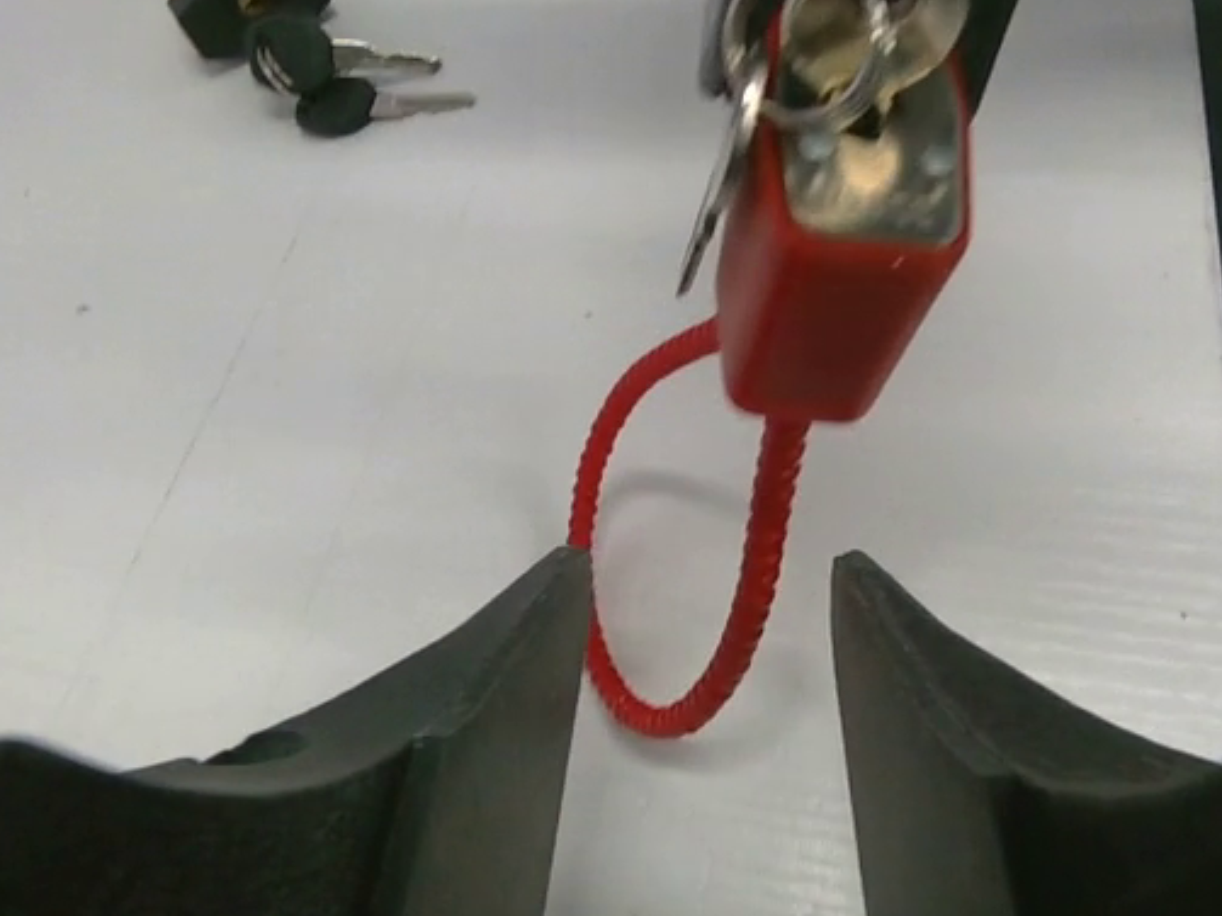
The true width of the small red rectangular padlock seen at (x=851, y=224) is twenty-two millimetres.
The small red rectangular padlock seen at (x=851, y=224) appears at a camera distance of seventy-six millimetres.
Between the small red rectangular padlock seen at (x=851, y=224) and the silver key seen at (x=754, y=78), the distance is fourteen millimetres.
